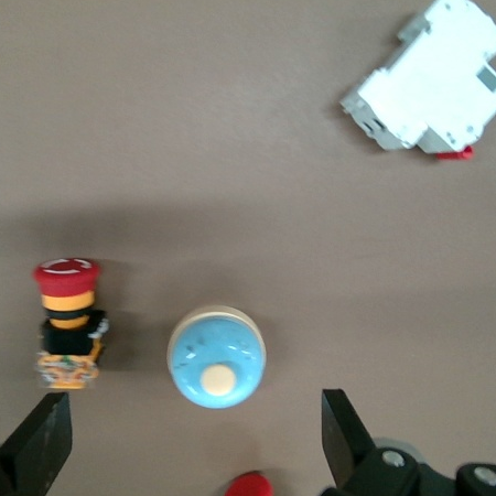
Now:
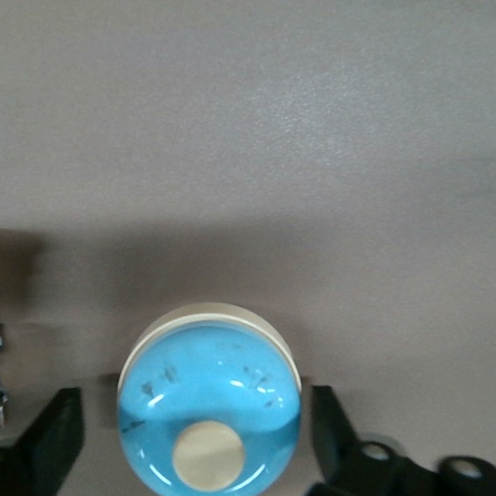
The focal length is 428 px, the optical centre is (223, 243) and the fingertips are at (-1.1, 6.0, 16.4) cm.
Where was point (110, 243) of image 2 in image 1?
[168, 270]
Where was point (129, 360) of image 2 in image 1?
[176, 333]
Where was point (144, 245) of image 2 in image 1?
[186, 272]
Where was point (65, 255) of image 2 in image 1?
[143, 276]
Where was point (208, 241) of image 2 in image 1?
[221, 272]
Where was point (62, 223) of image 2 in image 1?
[143, 259]
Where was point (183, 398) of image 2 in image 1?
[207, 353]
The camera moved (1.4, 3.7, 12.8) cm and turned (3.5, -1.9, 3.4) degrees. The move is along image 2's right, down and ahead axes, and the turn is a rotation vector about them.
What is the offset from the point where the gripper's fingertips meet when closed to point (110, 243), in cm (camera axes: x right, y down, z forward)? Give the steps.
In image 1: (168, 270)
Lens distortion: small
Corrected for the turn = (168, 270) rotated by (-3.5, 1.9, -3.4) degrees = (185, 299)
Disparity in x = 185 − 110 = 75 px
Pixels from centre = 185 − 223 = -38 px
Depth = (focal length × move right − pixels from centre × move ahead) ÷ disparity = (428 × 1.4 − (-38) × 12.8) ÷ 75 = (599.2 − (-486.4)) ÷ 75 = 1085.6 ÷ 75 = 14.5 cm
Right of the camera = (x − centre x) × depth ÷ focal length = (110 − 223) × 14.5 ÷ 428 = -3.8 cm
Down from the camera = (y − centre y) × depth ÷ focal length = (243 − 243) × 14.5 ÷ 428 = 0.0 cm
From the fingertips = (right, down, depth) − fingertips = (-3.8, 0.0, 14.5) − (-1.1, 6.0, 16.4) = (-2.7, -6.0, -1.9) cm
If I closed now, would that point be between the fingertips? no
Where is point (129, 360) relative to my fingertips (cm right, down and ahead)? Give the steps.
In image 1: (176, 333)
Lens distortion: small
Corrected for the turn = (176, 333) rotated by (-3.5, 1.9, -3.4) degrees = (196, 363)
Disparity in x = 196 − 129 = 67 px
Pixels from centre = 196 − 223 = -27 px
Depth = (focal length × move right − pixels from centre × move ahead) ÷ disparity = (428 × 1.4 − (-27) × 12.8) ÷ 67 = (599.2 − (-345.6)) ÷ 67 = 944.8 ÷ 67 = 14.1 cm
Right of the camera = (x − centre x) × depth ÷ focal length = (129 − 223) × 14.1 ÷ 428 = -3.1 cm
Down from the camera = (y − centre y) × depth ÷ focal length = (360 − 243) × 14.1 ÷ 428 = 3.9 cm
From the fingertips = (right, down, depth) − fingertips = (-3.1, 3.9, 14.1) − (-1.1, 6.0, 16.4) = (-2.0, -2.1, -2.3) cm
If I closed now, would that point be between the fingertips? no
